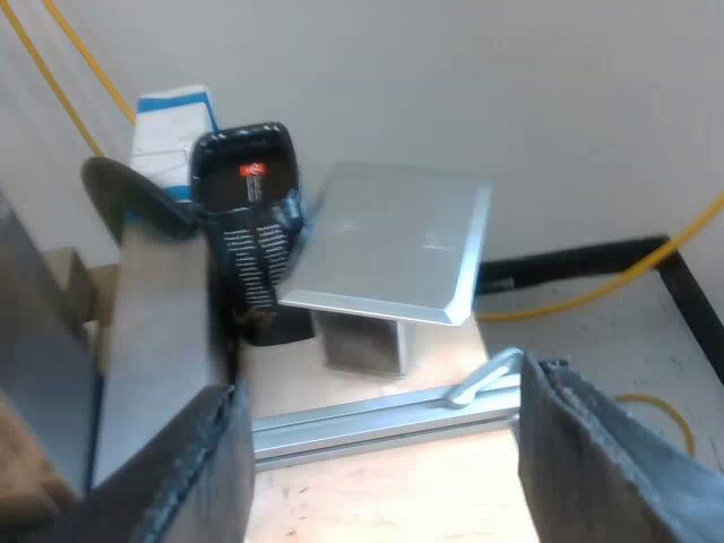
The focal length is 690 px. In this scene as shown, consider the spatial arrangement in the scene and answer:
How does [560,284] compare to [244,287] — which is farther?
[560,284]

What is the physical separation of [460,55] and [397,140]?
17.3 cm

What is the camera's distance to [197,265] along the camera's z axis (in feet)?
1.995

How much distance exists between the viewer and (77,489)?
1.467 ft

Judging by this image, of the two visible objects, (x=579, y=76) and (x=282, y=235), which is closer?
(x=282, y=235)

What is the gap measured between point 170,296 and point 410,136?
0.673 metres

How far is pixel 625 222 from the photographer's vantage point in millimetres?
1421

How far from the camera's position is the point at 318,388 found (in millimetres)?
599

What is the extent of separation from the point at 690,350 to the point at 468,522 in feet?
4.075

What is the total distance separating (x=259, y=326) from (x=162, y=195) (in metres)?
0.141

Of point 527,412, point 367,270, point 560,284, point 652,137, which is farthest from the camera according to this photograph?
point 560,284

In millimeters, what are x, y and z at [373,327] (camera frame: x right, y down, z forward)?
(1, 36, 564)

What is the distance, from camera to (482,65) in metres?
1.087

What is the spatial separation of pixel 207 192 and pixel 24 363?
0.630 ft

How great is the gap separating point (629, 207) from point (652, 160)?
119mm

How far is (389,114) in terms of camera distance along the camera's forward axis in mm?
1122

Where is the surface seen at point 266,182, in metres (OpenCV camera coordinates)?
(-0.083, -0.079, 0.540)

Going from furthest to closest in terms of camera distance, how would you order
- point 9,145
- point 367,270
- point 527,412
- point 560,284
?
point 560,284
point 9,145
point 367,270
point 527,412

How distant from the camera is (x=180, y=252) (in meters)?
0.622

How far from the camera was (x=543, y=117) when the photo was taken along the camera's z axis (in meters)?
1.185

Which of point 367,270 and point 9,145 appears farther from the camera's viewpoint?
point 9,145

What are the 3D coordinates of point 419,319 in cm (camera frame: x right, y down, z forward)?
(3.2, 2.5, 47.1)

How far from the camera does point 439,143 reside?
1.184m
